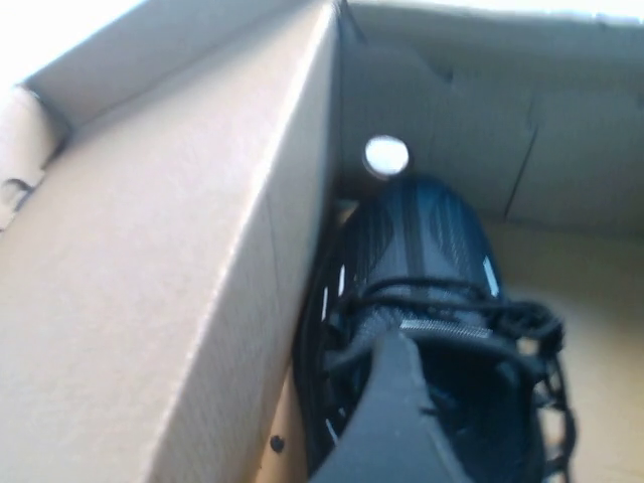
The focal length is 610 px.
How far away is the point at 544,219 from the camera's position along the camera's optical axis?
0.361m

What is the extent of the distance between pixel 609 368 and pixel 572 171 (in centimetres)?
10.4

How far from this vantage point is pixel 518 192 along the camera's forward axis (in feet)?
1.140

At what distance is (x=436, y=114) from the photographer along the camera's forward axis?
12.66 inches

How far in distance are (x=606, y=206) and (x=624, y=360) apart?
86mm

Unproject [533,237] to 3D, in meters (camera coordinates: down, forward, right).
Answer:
(-0.010, 0.364, 0.128)

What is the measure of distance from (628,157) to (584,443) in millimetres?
144

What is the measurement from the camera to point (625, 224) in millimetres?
349

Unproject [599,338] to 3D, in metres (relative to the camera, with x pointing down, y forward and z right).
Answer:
(0.044, 0.322, 0.146)

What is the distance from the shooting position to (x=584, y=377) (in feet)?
1.006

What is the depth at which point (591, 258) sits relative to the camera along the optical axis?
35.4 cm

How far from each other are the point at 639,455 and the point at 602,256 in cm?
11.8

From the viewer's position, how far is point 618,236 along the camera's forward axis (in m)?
0.358

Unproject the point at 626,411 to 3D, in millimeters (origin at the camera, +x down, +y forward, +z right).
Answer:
(75, 296, 148)

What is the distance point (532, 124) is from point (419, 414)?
0.877 feet

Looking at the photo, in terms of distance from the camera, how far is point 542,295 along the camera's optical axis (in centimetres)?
33.8

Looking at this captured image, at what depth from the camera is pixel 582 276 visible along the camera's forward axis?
346 millimetres

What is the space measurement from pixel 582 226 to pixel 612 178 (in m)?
0.041
